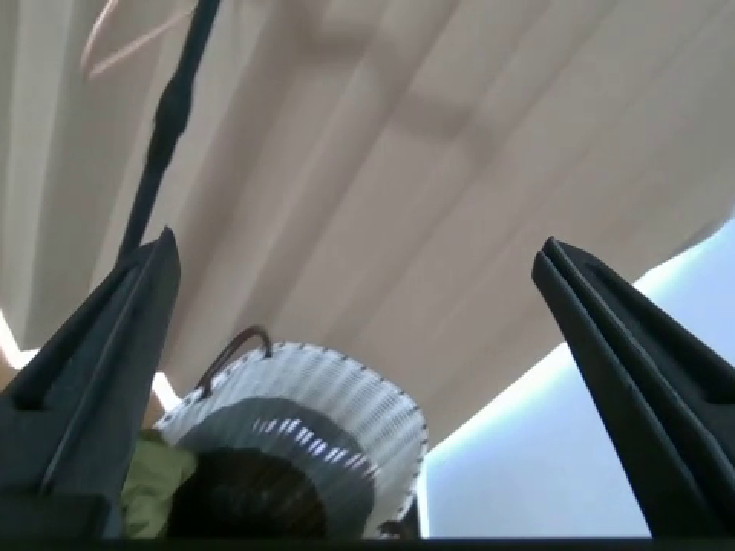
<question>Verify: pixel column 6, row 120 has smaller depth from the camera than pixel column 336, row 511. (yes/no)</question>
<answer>Yes.</answer>
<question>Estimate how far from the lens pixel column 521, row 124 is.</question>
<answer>About 72.5 centimetres.</answer>
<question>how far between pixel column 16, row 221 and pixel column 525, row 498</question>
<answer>About 101.9 centimetres.</answer>
